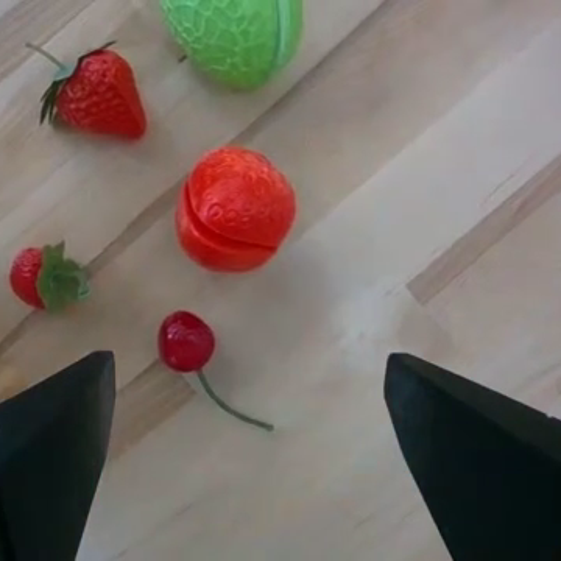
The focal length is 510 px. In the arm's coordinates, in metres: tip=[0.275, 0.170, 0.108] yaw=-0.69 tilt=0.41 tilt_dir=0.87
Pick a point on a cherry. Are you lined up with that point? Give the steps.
Cherry: pixel (186, 340)
Going straight down, the gripper lands at: (232, 346)
Error right in the picture ≈ -0.018 m
Error up in the picture ≈ 0.003 m
Picture right, in the arm's axes = (cos(yaw), sin(yaw)) = (cos(-0.69), sin(-0.69)) = (0.771, -0.637)
Picture up, in the arm's axes = (-sin(yaw), cos(yaw)) = (0.637, 0.771)
Move = error right × picture right + error up × picture up = -0.018 × (0.771, -0.637) + 0.003 × (0.637, 0.771) = (-0.012, 0.014) m
Goal = tip + move = (0.275, 0.170) + (-0.012, 0.014) = (0.263, 0.184) m
Length of the move = √((-0.012)² + 0.014²) = 0.018 m
Lined up (within 0.02 m)? 0.018 < 0.02, so yes
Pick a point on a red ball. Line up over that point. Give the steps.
Red ball: pixel (236, 208)
Going straight down, the gripper lands at: (232, 346)
Error right in the picture ≈ 0.000 m
Error up in the picture ≈ 0.049 m
Picture right, in the arm's axes = (cos(yaw), sin(yaw)) = (cos(-0.69), sin(-0.69)) = (0.771, -0.637)
Picture up, in the arm's axes = (-sin(yaw), cos(yaw)) = (0.637, 0.771)
Move = error right × picture right + error up × picture up = 0.000 × (0.771, -0.637) + 0.049 × (0.637, 0.771) = (0.031, 0.038) m
Goal = tip + move = (0.275, 0.170) + (0.031, 0.038) = (0.306, 0.208) m
Length of the move = √(0.031² + 0.038²) = 0.049 m
Lined up before moving (within 0.02 m)? 0.049 ≥ 0.02, so no
